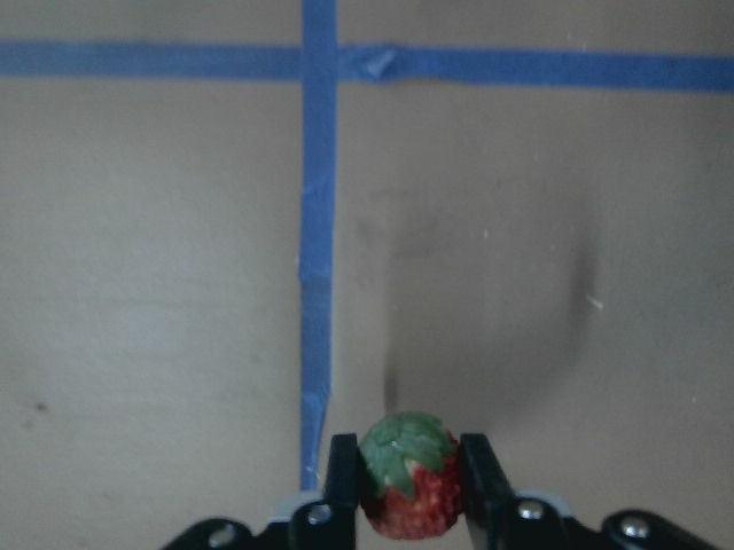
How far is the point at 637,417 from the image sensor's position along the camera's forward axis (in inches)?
7.04

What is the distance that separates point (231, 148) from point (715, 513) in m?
0.206

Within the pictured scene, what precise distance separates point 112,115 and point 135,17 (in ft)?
0.094

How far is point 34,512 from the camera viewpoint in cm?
19.0

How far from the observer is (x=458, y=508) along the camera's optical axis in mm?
141

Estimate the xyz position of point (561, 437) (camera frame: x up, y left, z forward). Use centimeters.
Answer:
(-5.5, -6.5, 18.1)

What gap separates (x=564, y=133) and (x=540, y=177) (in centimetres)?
1.4

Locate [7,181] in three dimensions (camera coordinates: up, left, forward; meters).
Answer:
(0.030, 0.112, 0.165)

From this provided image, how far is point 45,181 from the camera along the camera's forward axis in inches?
6.48

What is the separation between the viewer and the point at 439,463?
14.0cm

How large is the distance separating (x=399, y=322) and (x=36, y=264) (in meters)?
0.118

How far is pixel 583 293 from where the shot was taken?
0.170 metres

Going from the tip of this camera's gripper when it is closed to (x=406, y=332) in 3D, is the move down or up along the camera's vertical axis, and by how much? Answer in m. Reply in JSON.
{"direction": "up", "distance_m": 0.039}

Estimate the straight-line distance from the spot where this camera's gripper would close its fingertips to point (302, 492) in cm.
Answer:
4.7

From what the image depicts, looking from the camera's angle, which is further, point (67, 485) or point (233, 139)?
point (67, 485)

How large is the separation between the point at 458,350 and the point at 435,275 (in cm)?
2.6

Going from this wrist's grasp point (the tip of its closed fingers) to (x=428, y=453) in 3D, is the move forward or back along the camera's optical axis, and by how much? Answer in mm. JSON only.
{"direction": "back", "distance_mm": 20}

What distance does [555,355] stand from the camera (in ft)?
0.573

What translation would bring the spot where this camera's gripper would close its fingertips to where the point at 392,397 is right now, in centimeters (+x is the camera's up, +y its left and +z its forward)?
(1.7, 0.4, 1.8)

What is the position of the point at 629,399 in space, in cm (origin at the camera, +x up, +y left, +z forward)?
(-4.1, -8.7, 17.7)

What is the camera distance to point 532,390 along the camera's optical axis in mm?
177

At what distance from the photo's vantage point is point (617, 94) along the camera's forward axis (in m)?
0.156

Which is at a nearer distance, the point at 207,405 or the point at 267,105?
the point at 267,105

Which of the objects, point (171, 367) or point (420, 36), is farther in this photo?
point (171, 367)

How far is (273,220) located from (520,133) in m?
0.079
